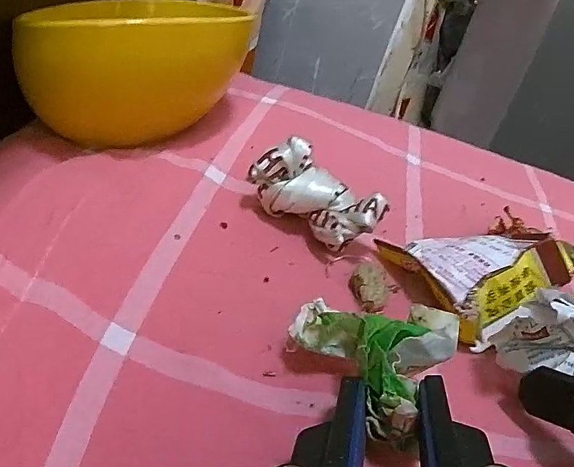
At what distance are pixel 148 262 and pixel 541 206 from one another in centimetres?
27.1

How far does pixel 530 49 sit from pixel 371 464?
3.729ft

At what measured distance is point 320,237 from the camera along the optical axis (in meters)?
0.19

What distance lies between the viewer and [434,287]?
17.6 cm

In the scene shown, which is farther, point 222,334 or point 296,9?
point 296,9

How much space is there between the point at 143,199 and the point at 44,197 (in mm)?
44

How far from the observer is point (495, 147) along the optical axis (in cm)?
109.7

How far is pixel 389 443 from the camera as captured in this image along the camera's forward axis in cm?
12.4

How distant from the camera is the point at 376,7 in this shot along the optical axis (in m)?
0.61

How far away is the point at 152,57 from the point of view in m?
0.18

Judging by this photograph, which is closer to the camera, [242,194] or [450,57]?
[242,194]

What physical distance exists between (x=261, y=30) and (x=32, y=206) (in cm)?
58.4

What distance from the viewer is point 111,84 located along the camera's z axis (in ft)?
0.60

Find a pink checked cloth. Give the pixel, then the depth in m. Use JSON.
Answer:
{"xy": [20, 296], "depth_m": 0.130}

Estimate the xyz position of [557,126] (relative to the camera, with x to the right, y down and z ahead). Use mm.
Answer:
(712, -310, 1025)

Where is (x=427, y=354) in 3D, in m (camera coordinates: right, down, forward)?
(0.039, 0.034, 0.117)

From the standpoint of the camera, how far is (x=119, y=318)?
140 millimetres

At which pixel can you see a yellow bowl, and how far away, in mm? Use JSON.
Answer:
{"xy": [130, 70], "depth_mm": 179}

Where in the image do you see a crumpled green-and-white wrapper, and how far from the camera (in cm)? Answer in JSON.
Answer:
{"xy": [384, 354], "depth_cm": 11.4}

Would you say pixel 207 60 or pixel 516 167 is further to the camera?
pixel 516 167
